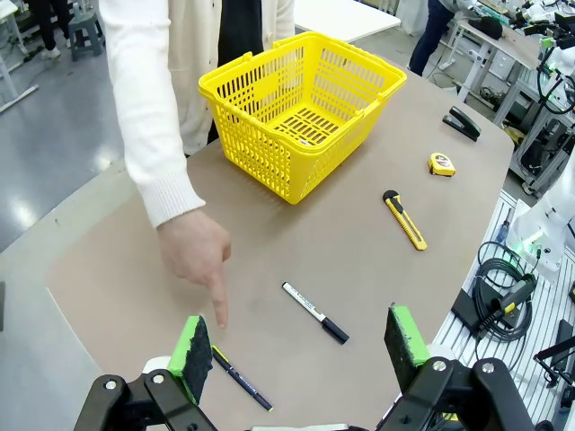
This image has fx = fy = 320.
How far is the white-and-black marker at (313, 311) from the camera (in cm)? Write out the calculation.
True size ≈ 13.6 cm
Endpoints: (283, 283), (345, 340)
Size in pixels = √((345 - 283)² + (340 - 283)²) = 84 px
Depth = focal length × true size / size in pixels = 320 × 13.6 / 84 = 51.8 cm
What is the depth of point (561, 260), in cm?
78.9
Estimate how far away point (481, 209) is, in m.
0.67
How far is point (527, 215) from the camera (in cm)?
78.2
